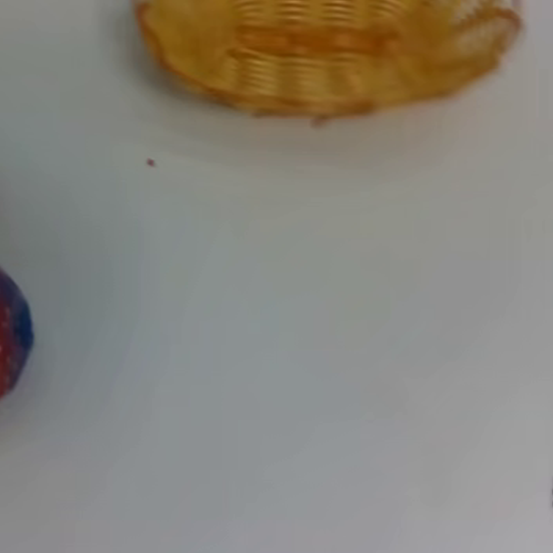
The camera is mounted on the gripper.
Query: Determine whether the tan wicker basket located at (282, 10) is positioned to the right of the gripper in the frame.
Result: Yes
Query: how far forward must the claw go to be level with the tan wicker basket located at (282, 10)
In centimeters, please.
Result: 35.6 cm along the approach axis.
